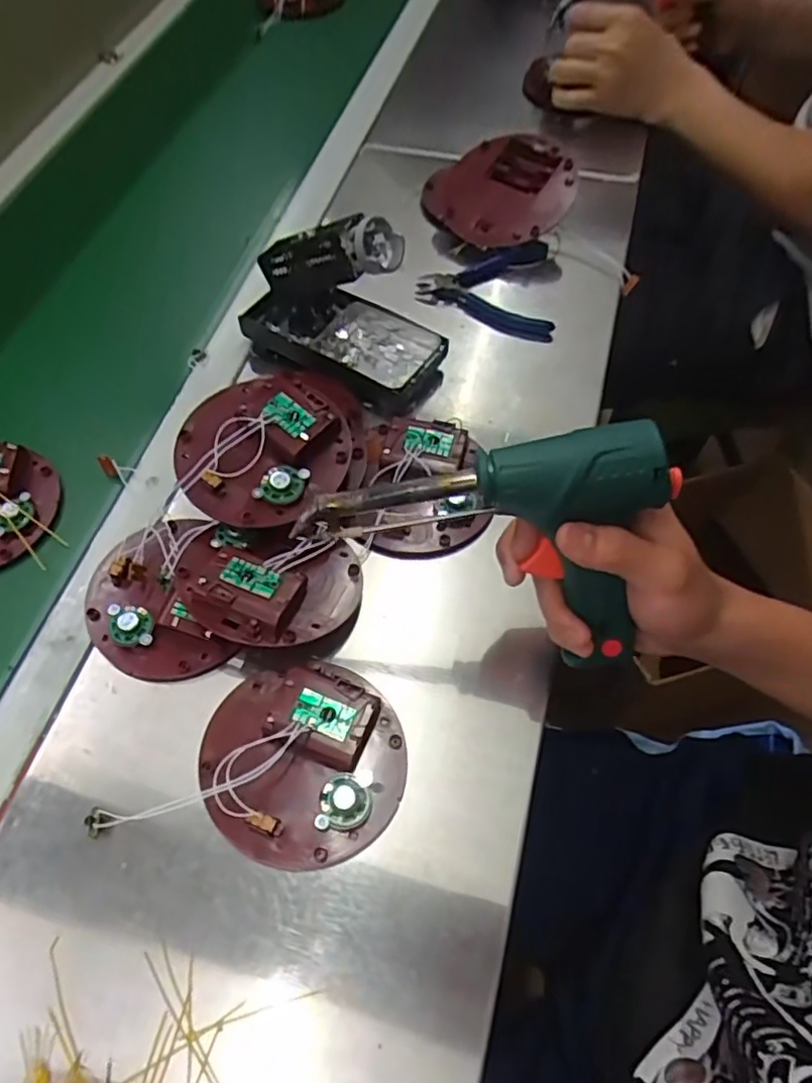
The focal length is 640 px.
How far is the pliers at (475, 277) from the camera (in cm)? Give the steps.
Edges: (417, 281), (552, 338)
Physical size parallel to the image plane ~ 13.3 cm
Apparent size = sqrt((552 - 417)**2 + (338 - 281)**2) = 147 px
Depth = focal length * physical size / apparent size = 640 * 13.3 / 147 = 57.9 cm
